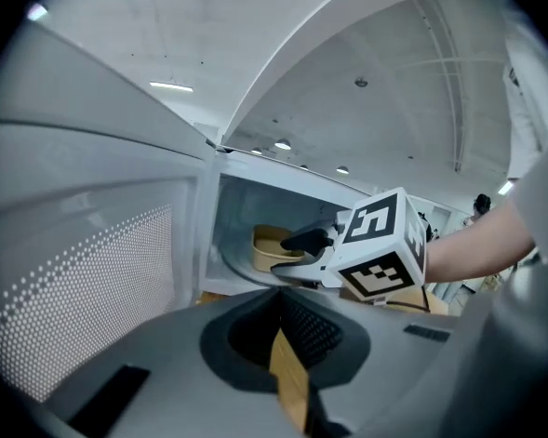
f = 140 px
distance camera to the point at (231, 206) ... 0.420 m.
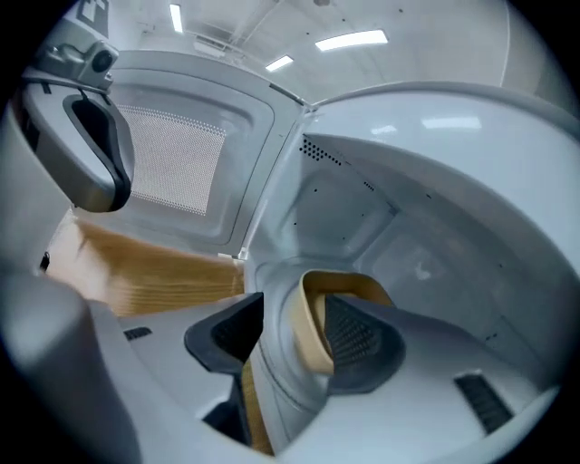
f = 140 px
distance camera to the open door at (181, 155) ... 0.119 m.
